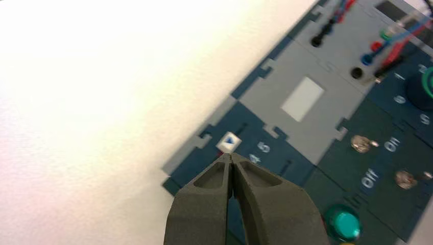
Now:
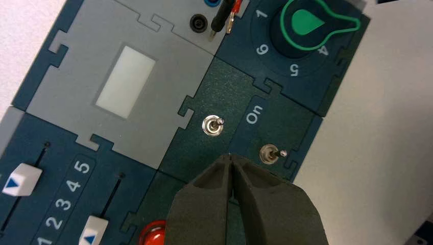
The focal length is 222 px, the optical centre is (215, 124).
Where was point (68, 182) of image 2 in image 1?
[251, 155]
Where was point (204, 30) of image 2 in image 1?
[360, 77]
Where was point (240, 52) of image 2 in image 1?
[383, 98]
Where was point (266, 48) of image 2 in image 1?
[403, 99]
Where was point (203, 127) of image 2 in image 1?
[353, 144]
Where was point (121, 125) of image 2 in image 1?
[295, 126]
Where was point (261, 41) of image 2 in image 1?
[399, 94]
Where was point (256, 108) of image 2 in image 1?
[394, 140]
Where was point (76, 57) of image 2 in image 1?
[276, 76]
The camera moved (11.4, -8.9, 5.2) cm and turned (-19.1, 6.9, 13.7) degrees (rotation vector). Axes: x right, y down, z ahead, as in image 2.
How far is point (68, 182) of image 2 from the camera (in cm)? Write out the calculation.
Same point in image 1: (251, 155)
Lens distortion: small
With the camera's turn undone = (251, 155) rotated by (19.1, -6.9, -13.7) degrees = (222, 75)
Parallax in x = 222 - 68 = 154 px
Pixels from centre = 222 - 215 = 7 px
Depth = (focal length * move right - pixels from centre * move ahead) / parallax = (222 * 11.4 - 7 * 5.2) / 154 = (2530.8 - 36.4) / 154 = 2494.4 / 154 = 16.2 cm
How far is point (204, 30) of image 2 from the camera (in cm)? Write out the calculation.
Same point in image 1: (360, 77)
Lens distortion: small
With the camera's turn undone = (360, 77) rotated by (19.1, -6.9, -13.7) degrees = (319, -38)
Parallax in x = 319 - 204 = 115 px
Pixels from centre = 319 - 215 = 104 px
Depth = (focal length * move right - pixels from centre * move ahead) / parallax = (222 * 11.4 - 104 * 5.2) / 115 = (2530.8 - 540.8) / 115 = 1990 / 115 = 17.3 cm
